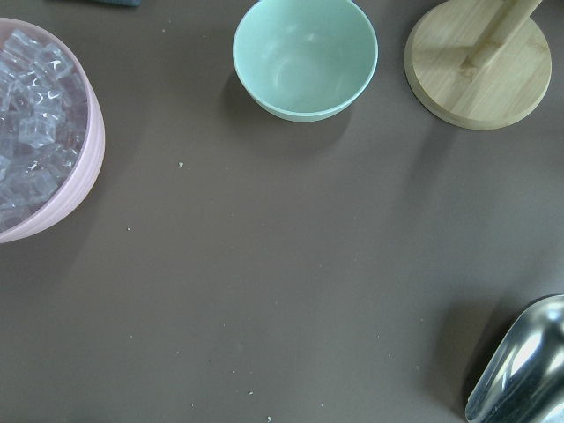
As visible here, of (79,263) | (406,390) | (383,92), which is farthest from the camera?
(383,92)

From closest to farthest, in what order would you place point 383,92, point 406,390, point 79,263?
point 406,390, point 79,263, point 383,92

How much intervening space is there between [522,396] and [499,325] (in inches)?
2.37

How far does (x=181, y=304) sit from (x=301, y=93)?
240mm

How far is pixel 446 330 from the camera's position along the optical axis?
1.234 ft

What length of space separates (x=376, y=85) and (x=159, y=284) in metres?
0.30

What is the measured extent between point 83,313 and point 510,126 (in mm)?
462

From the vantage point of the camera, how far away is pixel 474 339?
37.4cm

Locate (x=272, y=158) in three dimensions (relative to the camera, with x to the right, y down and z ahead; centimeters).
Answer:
(-1.1, -5.3, 41.5)

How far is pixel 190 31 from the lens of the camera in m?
0.45

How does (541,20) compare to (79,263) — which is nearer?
(79,263)

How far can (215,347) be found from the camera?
0.38 meters

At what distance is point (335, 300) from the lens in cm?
38.4

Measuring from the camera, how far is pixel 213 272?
39.3cm

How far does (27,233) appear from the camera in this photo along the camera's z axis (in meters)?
0.33

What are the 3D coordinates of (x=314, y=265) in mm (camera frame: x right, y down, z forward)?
(30, 53, 392)

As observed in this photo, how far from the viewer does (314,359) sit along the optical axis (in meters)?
0.37

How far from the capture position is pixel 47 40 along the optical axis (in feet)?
1.14

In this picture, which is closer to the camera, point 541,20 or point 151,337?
point 151,337

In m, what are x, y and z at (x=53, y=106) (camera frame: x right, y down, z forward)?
(-0.205, -0.093, 0.362)

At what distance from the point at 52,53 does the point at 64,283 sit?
0.21 metres

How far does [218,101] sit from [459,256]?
0.29 metres
